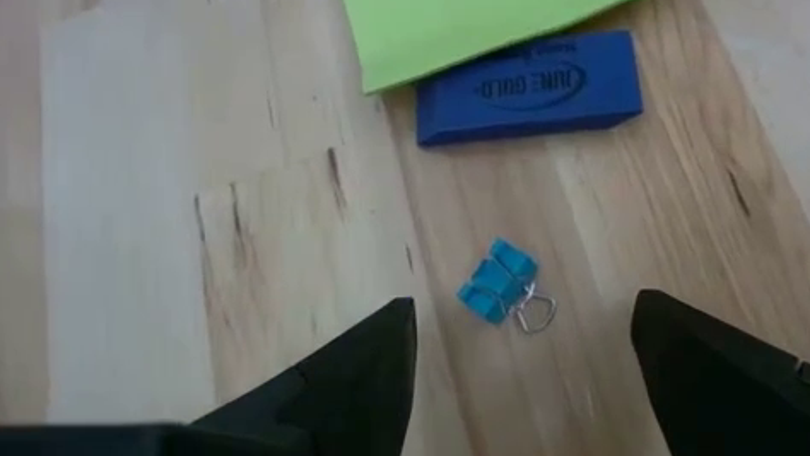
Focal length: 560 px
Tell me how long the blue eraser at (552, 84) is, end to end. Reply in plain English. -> From one end to the other, the blue eraser at (552, 84) is roughly 44 mm.
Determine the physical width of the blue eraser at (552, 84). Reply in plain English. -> The estimated width of the blue eraser at (552, 84) is 18 mm.
